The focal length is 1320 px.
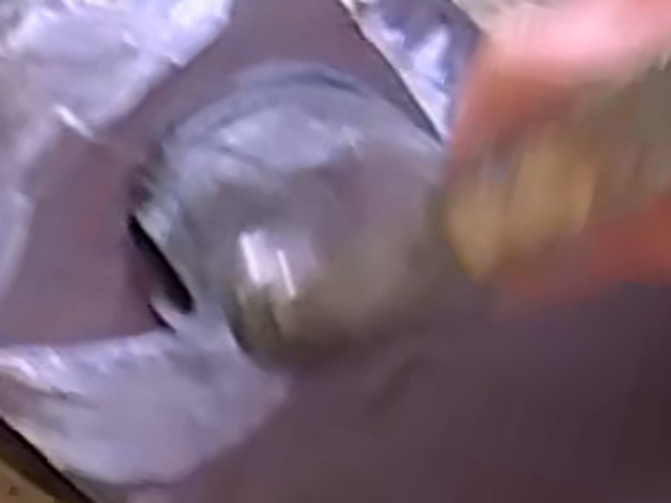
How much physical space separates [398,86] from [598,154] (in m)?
0.19

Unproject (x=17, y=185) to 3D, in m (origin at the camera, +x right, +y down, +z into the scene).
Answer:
(-0.089, -0.018, 0.363)

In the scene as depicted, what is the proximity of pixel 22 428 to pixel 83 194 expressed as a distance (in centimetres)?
7.9

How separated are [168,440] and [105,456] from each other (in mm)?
16

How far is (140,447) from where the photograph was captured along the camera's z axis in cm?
31.4

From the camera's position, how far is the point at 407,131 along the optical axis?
1.241 ft

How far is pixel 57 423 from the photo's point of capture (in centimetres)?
31.1

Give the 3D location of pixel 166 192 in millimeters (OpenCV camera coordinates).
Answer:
(-45, -16, 346)

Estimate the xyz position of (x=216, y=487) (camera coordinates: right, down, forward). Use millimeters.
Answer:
(-28, 56, 310)

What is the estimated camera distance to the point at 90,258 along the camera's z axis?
0.35 metres

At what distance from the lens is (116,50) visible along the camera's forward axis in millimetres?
388

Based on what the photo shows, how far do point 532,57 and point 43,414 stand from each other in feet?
0.49

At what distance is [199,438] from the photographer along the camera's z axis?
319 millimetres

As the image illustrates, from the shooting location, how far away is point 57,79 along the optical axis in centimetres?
38.1

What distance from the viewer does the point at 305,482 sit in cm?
31.4

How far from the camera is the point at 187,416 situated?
32.2 centimetres

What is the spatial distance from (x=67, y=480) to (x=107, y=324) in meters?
0.05

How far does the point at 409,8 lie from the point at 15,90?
13.0 cm
